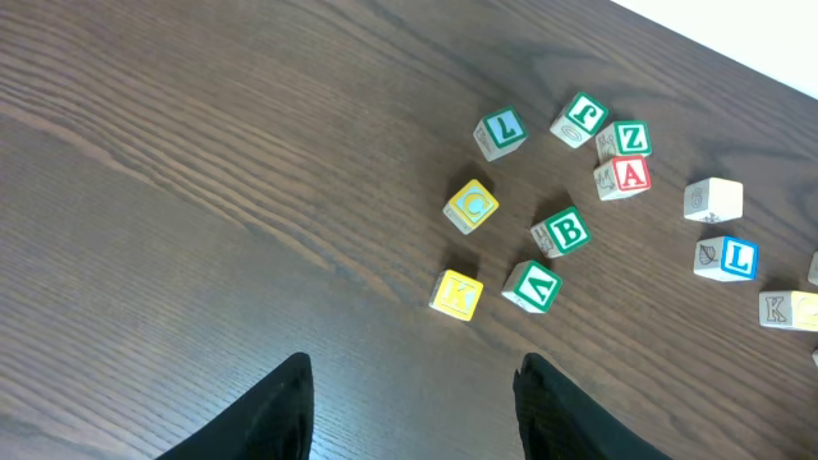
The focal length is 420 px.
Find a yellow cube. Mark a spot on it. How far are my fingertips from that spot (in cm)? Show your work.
Where the fingertips would meet: at (408, 377), depth ≈ 9.5 cm
Yellow cube: at (458, 289), depth ≈ 30.9 cm
Forward = object depth - fingertip depth = 30.9 - 9.5 = 21.4 cm
Right of the fingertips ≈ 3.5 cm
Down from the fingertips ≈ 1.0 cm
Straight-line distance = √(forward² + right² + down²) = √(21.4² + 3.5² + 1.0²) = 21.7 cm
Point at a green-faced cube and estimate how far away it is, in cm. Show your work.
Location: (501, 133)
Edges: (478, 143), (522, 122)
Size in pixels = √((522 - 478)² + (143 - 122)²) = 49 px
Physical size ≈ 3.9 cm
Distance = focal length · physical size / size in pixels = 420 · 3.9 / 49 = 33.4 cm
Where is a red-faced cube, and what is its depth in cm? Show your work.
Location: (620, 176)
Edges: (617, 158), (627, 197)
Size in pixels = √((627 - 617)² + (197 - 158)²) = 40 px
Physical size ≈ 3.4 cm
Distance = focal length · physical size / size in pixels = 420 · 3.4 / 40 = 35.7 cm
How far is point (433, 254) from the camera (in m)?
0.343
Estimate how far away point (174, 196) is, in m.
0.332
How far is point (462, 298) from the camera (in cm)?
30.9
